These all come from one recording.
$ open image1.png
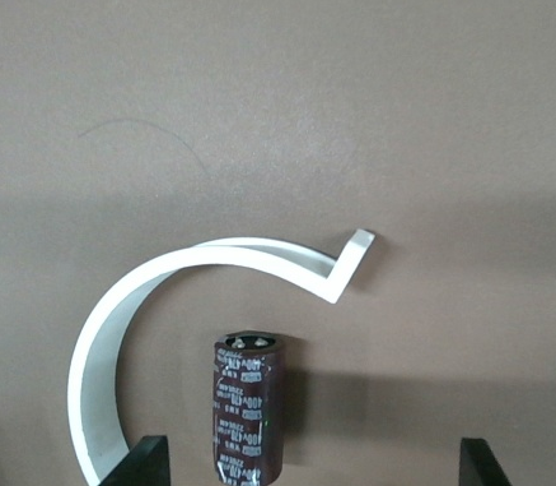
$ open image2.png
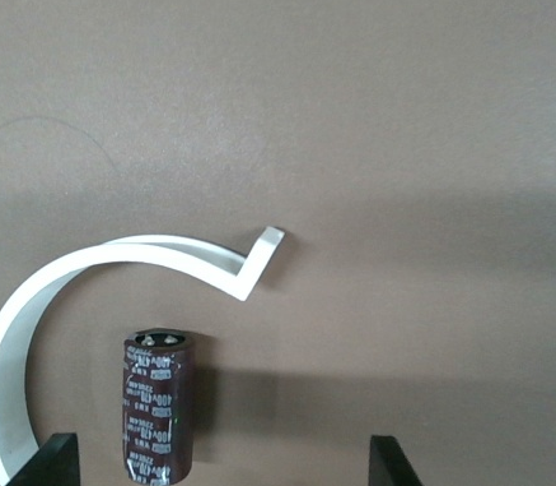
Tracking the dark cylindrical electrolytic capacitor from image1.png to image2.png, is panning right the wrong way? Yes
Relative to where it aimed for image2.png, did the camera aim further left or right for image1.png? Left
